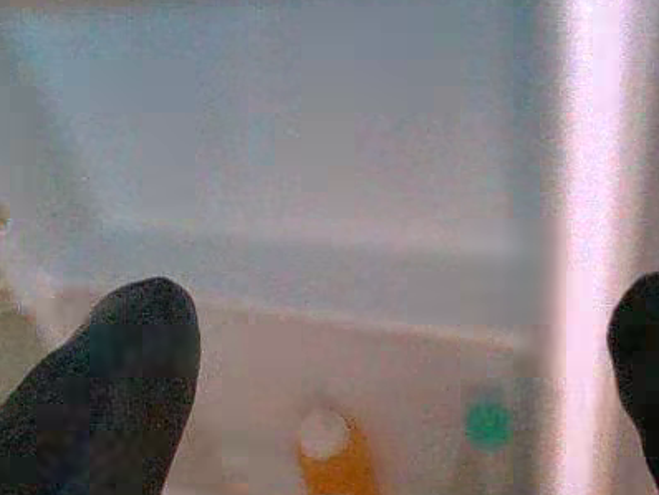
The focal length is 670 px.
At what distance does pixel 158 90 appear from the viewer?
34.7 cm

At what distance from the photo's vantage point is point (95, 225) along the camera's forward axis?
42.9cm

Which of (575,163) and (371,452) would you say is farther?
(371,452)

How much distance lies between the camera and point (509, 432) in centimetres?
38.1

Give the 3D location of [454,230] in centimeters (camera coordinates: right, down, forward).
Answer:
(6.1, -0.8, 32.3)

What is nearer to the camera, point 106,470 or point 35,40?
point 106,470

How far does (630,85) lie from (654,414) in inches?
8.58

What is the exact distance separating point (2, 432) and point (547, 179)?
23.5 centimetres

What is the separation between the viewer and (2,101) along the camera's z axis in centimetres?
38.9

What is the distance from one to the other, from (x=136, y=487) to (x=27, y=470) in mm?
17

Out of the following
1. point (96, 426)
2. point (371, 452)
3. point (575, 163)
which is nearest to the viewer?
point (96, 426)

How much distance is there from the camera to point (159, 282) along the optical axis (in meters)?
0.098

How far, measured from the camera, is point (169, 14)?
31.4 centimetres

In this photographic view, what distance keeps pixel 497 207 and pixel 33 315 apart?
0.956ft

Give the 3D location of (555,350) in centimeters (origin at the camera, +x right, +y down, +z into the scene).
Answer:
(9.9, 4.5, 28.7)

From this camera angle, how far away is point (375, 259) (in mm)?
352

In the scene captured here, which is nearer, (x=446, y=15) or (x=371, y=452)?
(x=446, y=15)

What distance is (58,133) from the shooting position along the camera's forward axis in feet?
1.289

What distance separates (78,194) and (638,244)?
0.321 meters

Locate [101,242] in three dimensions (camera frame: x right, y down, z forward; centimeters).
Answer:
(-14.3, -0.2, 42.8)

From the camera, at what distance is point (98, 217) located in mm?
425

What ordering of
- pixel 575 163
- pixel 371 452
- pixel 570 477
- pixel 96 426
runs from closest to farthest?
1. pixel 96 426
2. pixel 575 163
3. pixel 570 477
4. pixel 371 452

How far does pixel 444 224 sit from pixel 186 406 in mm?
243
